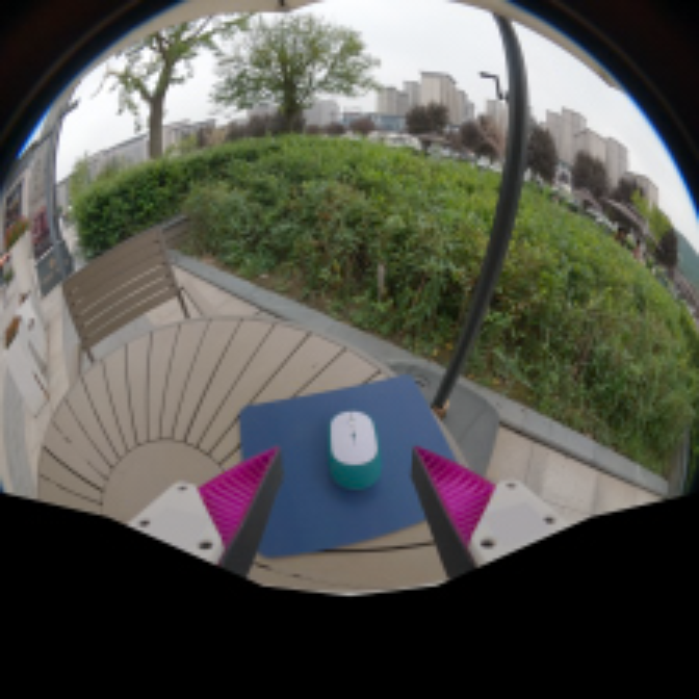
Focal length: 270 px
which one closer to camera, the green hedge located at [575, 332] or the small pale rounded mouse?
The small pale rounded mouse.
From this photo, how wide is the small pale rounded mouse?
5.0 centimeters.
